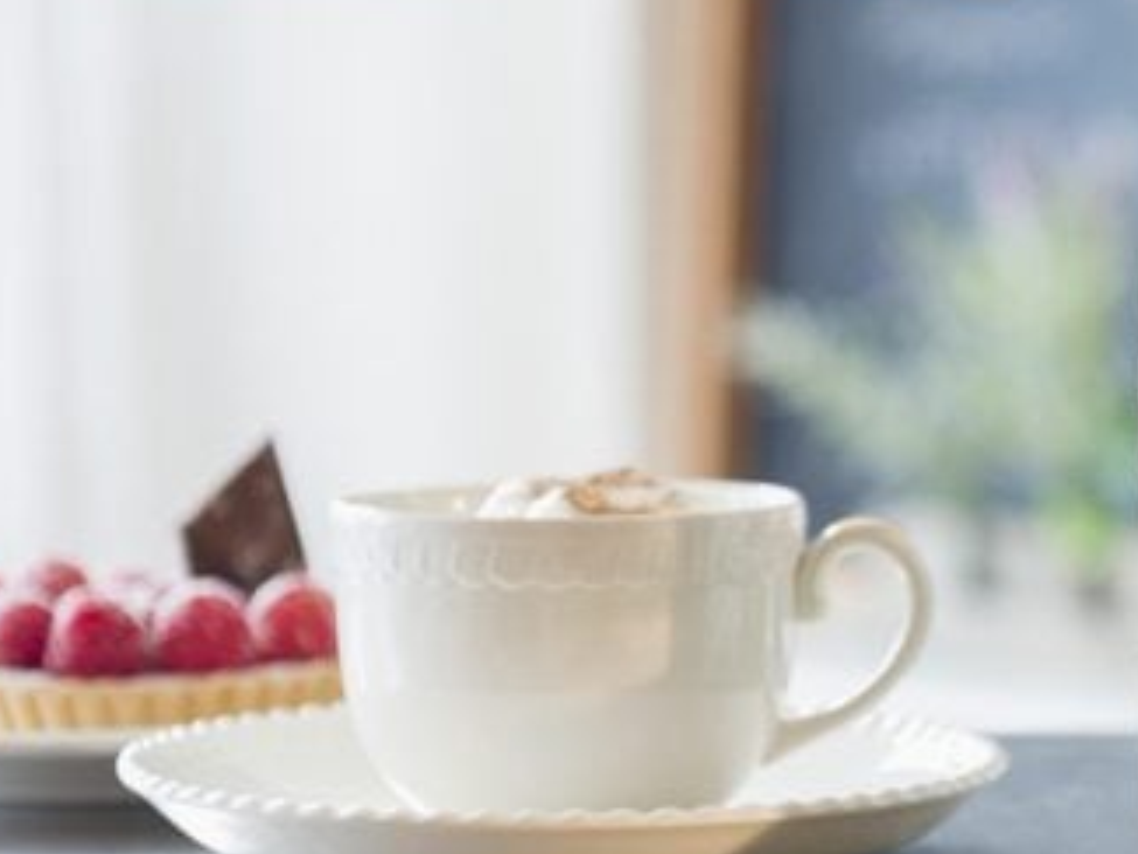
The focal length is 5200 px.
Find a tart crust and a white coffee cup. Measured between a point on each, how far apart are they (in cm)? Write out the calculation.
Tart crust: at (124, 694), depth: about 111.7 cm
White coffee cup: at (593, 642), depth: about 92.5 cm
Offset in the image plane: about 11.4 cm
Depth offset = 111.7 - 92.5 = 19.2 cm
Total distance = sqrt(offset in the image plane^2 + depth offset^2) = sqrt(11.4^2 + 19.2^2) = 22.3 cm
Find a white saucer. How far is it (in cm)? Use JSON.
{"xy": [540, 852], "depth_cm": 89.3}
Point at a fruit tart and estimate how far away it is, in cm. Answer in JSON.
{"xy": [131, 649], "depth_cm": 113.5}
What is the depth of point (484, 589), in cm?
92.6
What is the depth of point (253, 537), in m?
1.196
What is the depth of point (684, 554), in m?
0.930
